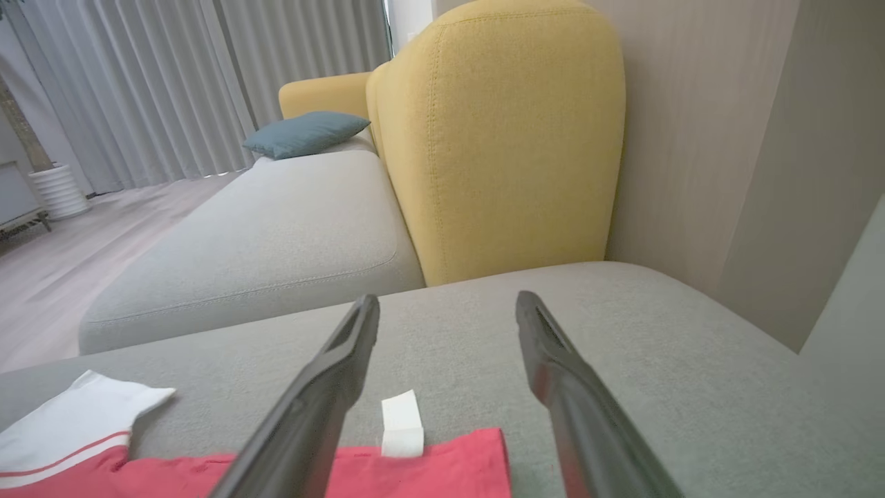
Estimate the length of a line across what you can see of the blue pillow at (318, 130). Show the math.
Real size ≈ 52.9 cm
Edges: (252, 150), (363, 118)
Size in pixels = √((363 - 252)² + (150 - 118)²) = 116 px
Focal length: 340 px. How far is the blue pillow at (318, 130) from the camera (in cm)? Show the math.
Distance from the camera = focal length × real size / size in pixels = 340 × 52.9 / 116 = 155.1 cm
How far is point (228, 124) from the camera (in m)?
3.134
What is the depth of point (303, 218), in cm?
69.5
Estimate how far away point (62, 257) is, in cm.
173.3
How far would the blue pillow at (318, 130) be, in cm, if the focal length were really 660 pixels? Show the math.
Distance from the camera = focal length × real size / size in pixels = 660 × 52.9 / 116 = 301.0 cm
